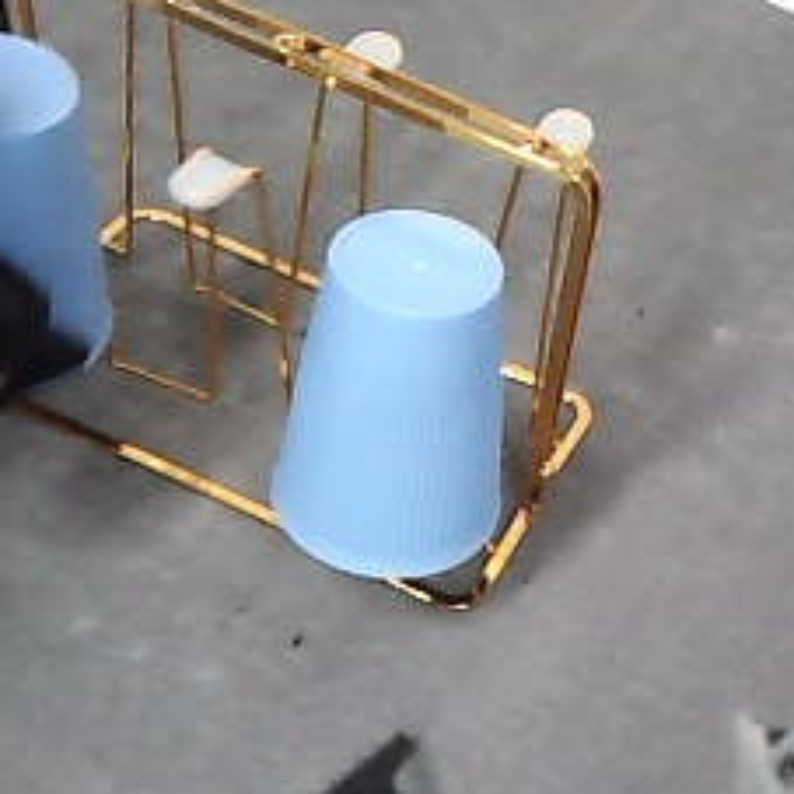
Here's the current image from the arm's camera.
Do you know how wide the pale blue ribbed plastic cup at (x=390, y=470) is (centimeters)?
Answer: 6.7 centimeters
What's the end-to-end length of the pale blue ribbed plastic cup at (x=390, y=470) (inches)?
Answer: 4.9 inches
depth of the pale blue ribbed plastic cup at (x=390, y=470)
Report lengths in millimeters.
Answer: 514 millimeters
